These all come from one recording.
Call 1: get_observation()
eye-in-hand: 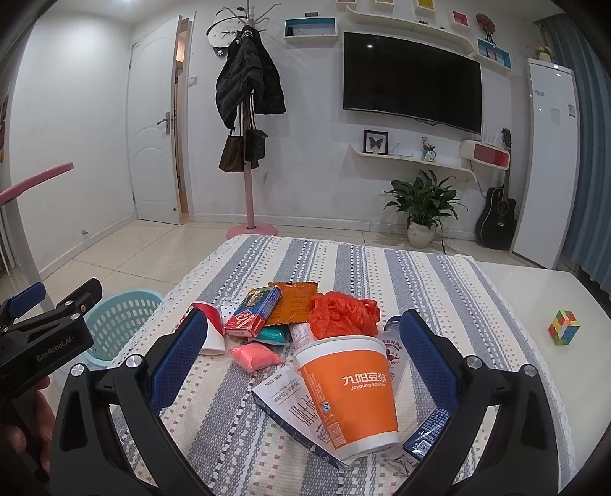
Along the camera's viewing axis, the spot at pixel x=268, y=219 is 1.87 m out.
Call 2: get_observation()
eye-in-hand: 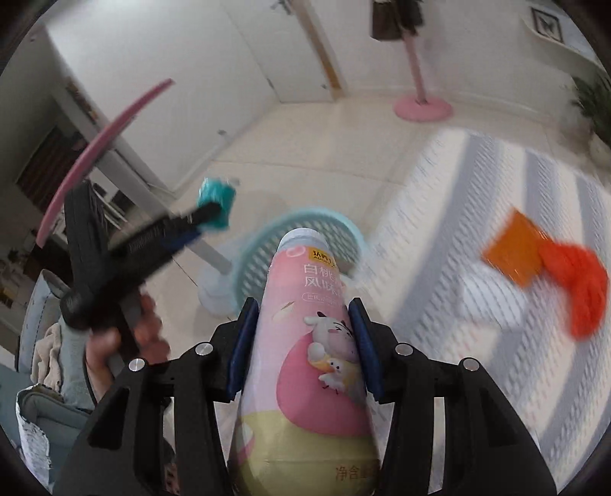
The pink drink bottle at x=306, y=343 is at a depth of 0.08 m.
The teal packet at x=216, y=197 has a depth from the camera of 0.22 m.
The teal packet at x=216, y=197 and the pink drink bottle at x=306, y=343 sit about 0.19 m from each other.
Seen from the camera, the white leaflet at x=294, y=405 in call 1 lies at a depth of 0.20 m.
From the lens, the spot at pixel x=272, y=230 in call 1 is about 1.71 m away.
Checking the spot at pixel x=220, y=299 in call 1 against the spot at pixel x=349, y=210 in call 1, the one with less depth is the spot at pixel x=220, y=299 in call 1.
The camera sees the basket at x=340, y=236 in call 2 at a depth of 0.46 m.
